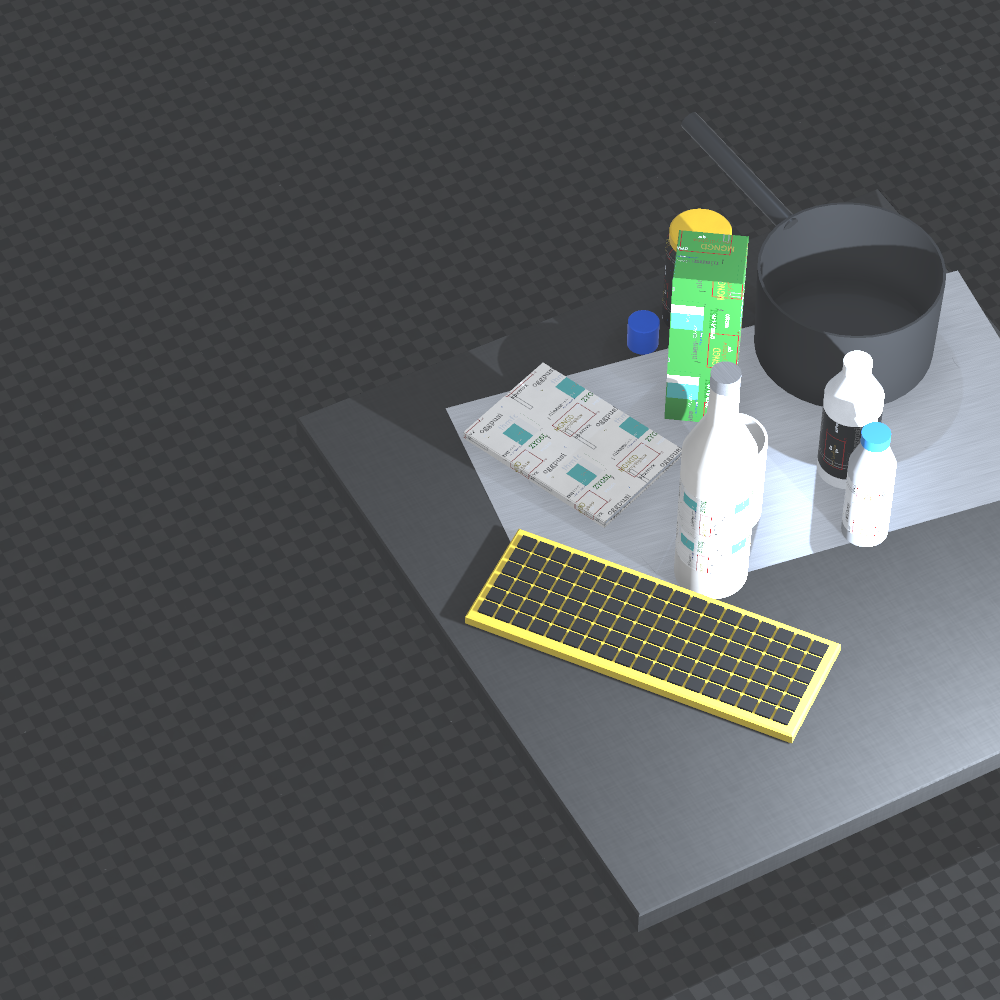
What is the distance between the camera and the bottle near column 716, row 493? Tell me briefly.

I'd estimate 3.90m.

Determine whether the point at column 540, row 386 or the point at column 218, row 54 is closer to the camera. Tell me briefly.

The point at column 540, row 386 is the nearer one.

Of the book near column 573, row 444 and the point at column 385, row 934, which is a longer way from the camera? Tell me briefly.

The point at column 385, row 934 is the farther one.

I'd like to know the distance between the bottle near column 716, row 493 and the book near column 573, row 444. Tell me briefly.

About 0.29m apart.

